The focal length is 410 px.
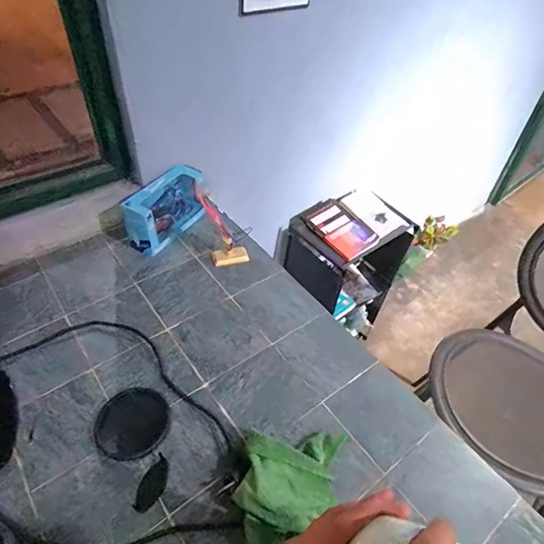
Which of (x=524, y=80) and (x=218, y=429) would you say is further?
(x=524, y=80)

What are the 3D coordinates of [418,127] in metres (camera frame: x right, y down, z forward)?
(0.711, -0.702, 1.987)

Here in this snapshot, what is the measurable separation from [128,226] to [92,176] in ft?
0.665

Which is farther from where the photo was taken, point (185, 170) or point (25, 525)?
point (185, 170)

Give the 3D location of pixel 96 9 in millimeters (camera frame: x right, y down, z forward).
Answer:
(-344, -515, 804)

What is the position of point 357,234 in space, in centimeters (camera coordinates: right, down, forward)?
(30.1, -13.0, 143.5)

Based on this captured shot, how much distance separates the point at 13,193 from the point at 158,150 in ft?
1.596

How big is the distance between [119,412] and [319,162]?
1516 mm

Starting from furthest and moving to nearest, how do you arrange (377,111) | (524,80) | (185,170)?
(524,80) → (377,111) → (185,170)

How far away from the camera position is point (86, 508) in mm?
595

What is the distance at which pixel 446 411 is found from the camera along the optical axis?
0.937m

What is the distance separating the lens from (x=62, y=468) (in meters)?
0.645

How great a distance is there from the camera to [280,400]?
732mm

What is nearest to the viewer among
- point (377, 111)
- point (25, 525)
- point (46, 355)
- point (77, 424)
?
point (25, 525)

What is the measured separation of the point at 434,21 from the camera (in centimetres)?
150.8

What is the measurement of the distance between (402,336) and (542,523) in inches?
60.53

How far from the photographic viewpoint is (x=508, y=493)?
644 millimetres

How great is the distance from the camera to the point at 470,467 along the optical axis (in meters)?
0.674

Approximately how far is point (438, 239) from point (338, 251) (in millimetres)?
1331

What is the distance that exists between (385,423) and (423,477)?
0.099 metres

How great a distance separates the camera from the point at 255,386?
0.748 m

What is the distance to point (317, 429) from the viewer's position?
0.702m

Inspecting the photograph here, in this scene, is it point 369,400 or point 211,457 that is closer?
point 211,457
